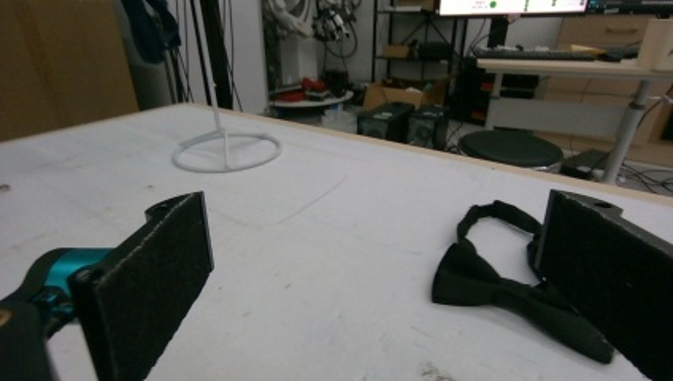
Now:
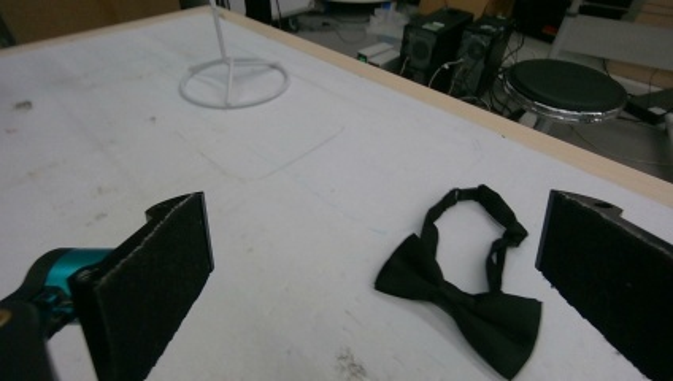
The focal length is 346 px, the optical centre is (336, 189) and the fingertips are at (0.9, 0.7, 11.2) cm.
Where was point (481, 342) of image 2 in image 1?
[563, 329]
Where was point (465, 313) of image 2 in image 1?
[537, 303]
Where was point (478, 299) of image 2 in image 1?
[543, 287]
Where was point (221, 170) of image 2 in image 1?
[234, 221]
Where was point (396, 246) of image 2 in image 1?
[439, 260]
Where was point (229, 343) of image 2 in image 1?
[293, 380]
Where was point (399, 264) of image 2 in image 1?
[449, 273]
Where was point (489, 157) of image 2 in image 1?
[489, 184]
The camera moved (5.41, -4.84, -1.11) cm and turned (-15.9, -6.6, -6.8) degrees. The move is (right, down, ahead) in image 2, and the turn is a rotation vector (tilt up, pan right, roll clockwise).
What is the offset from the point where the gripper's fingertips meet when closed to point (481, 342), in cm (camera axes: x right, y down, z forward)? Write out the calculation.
Match in image 1: (563, 329)
Lens distortion: small
Without the rotation = (563, 329) rotated by (15.9, 6.6, 6.8) degrees = (589, 260)
Disparity in x = 589 - 481 = 108 px
Pixels from centre = 589 - 336 = 253 px
Depth = (focal length × move right - pixels from centre × move ahead) / disparity = (346 × 5.41 - 253 × (-1.11)) / 108 = (1871.86 - (-280.83)) / 108 = 2152.69 / 108 = 19.9 cm
Right of the camera = (x - centre x) × depth / focal length = (481 - 336) × 19.9 / 346 = 8.3 cm
Down from the camera = (y - centre y) × depth / focal length = (342 - 189) × 19.9 / 346 = 8.8 cm
From the fingertips = (right, down, depth) - fingertips = (8.3, 8.8, 19.9) - (0.9, 0.7, 11.2) = (7.4, 8.1, 8.7) cm
Would closing now pinch that exact spot? no
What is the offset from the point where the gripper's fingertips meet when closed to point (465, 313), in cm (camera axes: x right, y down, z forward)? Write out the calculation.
Match in image 1: (537, 303)
Lens distortion: small
Without the rotation = (537, 303) rotated by (15.9, 6.6, 6.8) degrees = (570, 233)
Disparity in x = 570 - 465 = 105 px
Pixels from centre = 570 - 336 = 234 px
Depth = (focal length × move right - pixels from centre × move ahead) / disparity = (346 × 5.41 - 234 × (-1.11)) / 105 = (1871.86 - (-259.74)) / 105 = 2131.6 / 105 = 20.3 cm
Right of the camera = (x - centre x) × depth / focal length = (465 - 336) × 20.3 / 346 = 7.6 cm
Down from the camera = (y - centre y) × depth / focal length = (313 - 189) × 20.3 / 346 = 7.3 cm
From the fingertips = (right, down, depth) - fingertips = (7.6, 7.3, 20.3) - (0.9, 0.7, 11.2) = (6.7, 6.6, 9.1) cm
Would closing now pinch that exact spot? no
